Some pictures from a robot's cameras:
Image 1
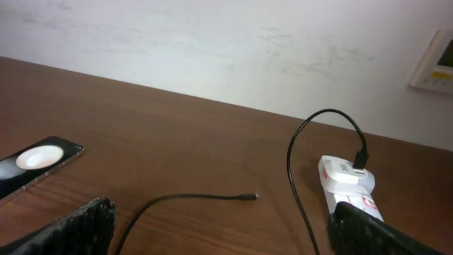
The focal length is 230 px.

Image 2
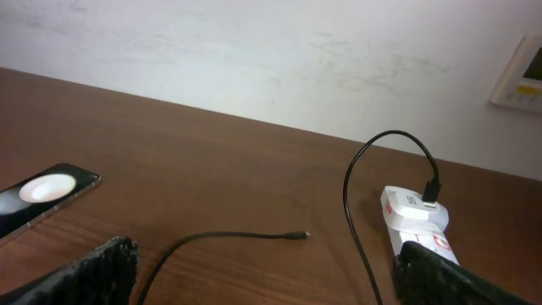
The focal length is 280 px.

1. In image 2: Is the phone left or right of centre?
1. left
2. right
1. left
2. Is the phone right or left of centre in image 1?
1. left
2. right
1. left
